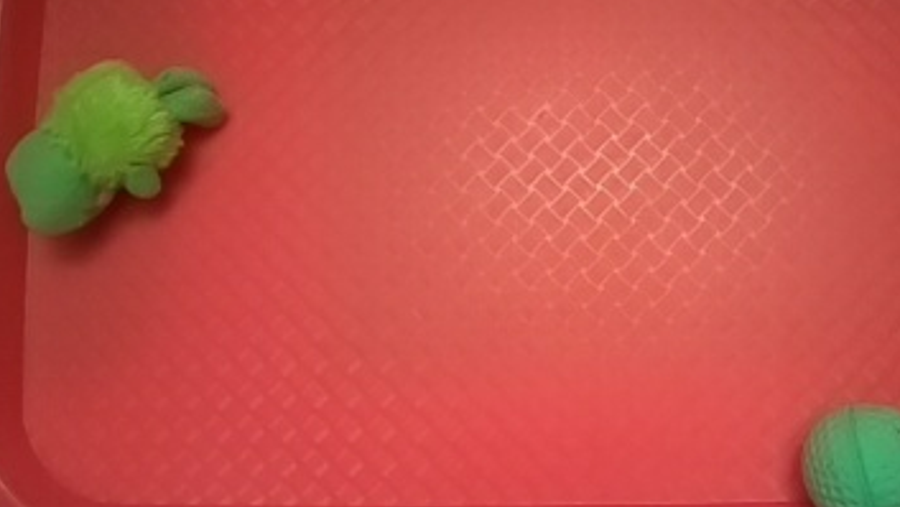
To pan the camera from the green ball toward the yellow-green plush turtle, which way should it not turn, right or left? -> right
If someone assumed the red tray at (541, 169) was exactly as large as the green ball, would they overestimate or underestimate the size of the red tray at (541, 169)? -> underestimate
If the arm must stay on the far side of the yellow-green plush turtle from the green ball, which side of the yellow-green plush turtle should it be on, right or left? -> left
Sliding a ruler held flat across the picture from its top edge downward, which of the green ball or the yellow-green plush turtle does the ruler reach first? -> the yellow-green plush turtle
